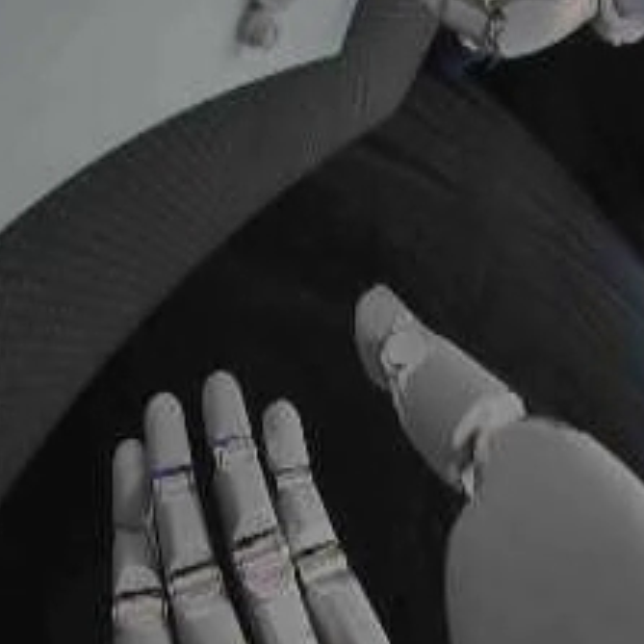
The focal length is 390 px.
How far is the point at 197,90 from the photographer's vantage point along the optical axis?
22.9 centimetres

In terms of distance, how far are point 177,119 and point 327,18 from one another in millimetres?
161

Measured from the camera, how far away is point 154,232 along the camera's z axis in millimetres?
268

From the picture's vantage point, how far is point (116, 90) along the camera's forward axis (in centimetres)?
17.3

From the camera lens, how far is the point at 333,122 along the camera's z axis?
493 millimetres

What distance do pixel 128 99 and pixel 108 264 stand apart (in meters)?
0.087

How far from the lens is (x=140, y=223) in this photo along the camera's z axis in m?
0.248

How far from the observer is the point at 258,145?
1.142 ft

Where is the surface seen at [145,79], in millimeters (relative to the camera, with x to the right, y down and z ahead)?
(-92, -103, 187)

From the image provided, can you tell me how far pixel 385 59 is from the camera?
20.24 inches

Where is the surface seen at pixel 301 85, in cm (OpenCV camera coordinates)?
(-2.4, -17.7, 35.2)

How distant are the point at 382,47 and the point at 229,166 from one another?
0.923 feet

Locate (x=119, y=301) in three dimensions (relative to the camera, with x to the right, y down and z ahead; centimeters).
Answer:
(-14.3, -1.7, 26.4)

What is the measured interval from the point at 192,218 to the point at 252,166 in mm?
79

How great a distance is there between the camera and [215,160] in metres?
0.295

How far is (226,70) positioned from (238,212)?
0.146 meters

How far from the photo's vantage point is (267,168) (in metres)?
0.391
